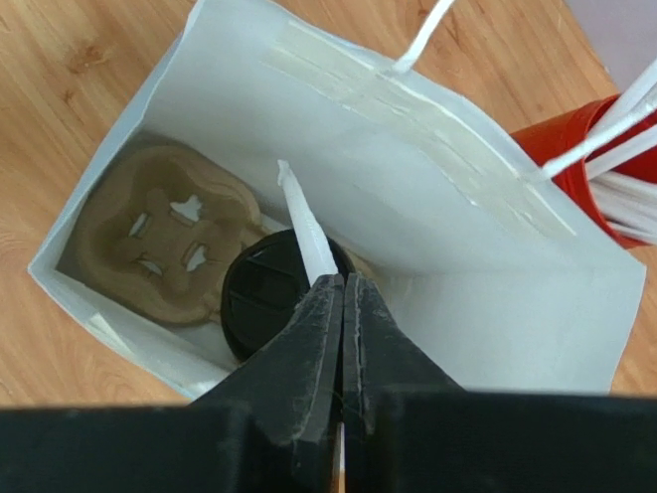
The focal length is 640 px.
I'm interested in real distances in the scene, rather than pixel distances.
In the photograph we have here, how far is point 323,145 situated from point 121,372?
230 millimetres

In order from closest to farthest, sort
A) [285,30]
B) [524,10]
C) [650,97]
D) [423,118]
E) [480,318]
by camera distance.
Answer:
[285,30] < [423,118] < [480,318] < [650,97] < [524,10]

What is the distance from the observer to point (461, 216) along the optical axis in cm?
31.6

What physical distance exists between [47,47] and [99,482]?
0.469 metres

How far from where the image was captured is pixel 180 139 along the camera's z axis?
0.410 metres

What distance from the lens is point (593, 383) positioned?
260 mm

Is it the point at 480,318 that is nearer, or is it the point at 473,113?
the point at 473,113

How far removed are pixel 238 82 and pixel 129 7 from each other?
235 mm

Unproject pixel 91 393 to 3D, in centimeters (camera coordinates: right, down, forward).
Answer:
(-15.7, 9.7, 43.5)

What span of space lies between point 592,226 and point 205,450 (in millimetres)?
257

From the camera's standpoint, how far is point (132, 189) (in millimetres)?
421

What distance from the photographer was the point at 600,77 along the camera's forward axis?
0.624 metres

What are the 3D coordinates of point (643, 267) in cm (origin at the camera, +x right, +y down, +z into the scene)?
(13.1, 0.9, 26.4)

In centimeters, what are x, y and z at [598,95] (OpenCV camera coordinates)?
(26.8, -15.0, 62.1)

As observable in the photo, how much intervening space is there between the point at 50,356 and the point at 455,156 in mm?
305

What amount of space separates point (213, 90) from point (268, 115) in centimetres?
2.9

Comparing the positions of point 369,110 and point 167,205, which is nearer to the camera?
point 369,110

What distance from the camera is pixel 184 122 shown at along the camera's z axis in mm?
364

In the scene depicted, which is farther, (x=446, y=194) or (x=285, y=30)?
(x=446, y=194)

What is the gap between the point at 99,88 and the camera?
449 mm

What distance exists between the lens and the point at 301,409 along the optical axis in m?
0.074

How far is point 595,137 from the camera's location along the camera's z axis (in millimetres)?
418

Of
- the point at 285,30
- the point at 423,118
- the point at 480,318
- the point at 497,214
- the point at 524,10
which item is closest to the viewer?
the point at 285,30
